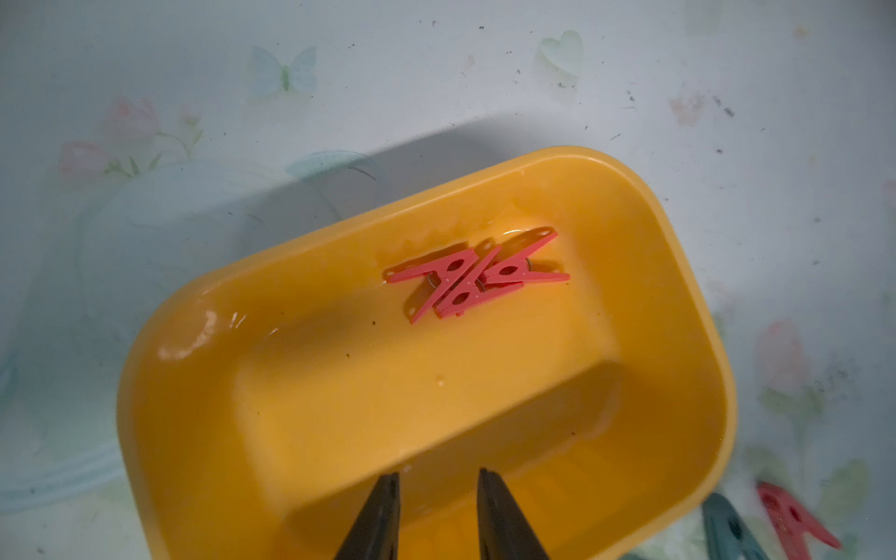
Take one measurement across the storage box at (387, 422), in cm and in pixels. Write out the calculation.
True span ≈ 24.5 cm
Edges: (139, 512), (707, 307)
Span in pixels = √((707 − 139)² + (512 − 307)²) = 604 px
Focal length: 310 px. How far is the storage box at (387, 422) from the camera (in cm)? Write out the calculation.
Distance = focal length × true span / span in pixels = 310 × 24.5 / 604 = 12.6 cm
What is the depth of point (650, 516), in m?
0.138
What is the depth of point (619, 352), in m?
0.203
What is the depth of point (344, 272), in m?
0.170
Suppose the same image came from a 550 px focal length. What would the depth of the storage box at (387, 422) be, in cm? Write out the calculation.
Distance = focal length × true span / span in pixels = 550 × 24.5 / 604 = 22.3 cm
